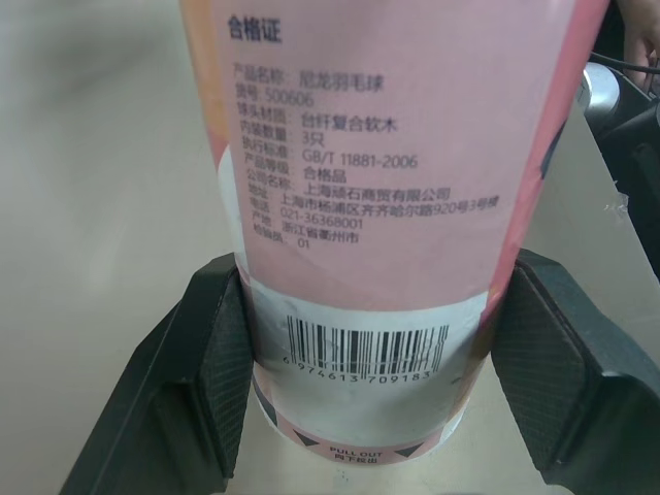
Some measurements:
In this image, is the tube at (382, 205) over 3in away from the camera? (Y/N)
N
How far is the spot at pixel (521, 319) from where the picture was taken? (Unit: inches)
I'd say 2.8in.
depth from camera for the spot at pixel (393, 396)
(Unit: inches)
About 2.8in from the camera.
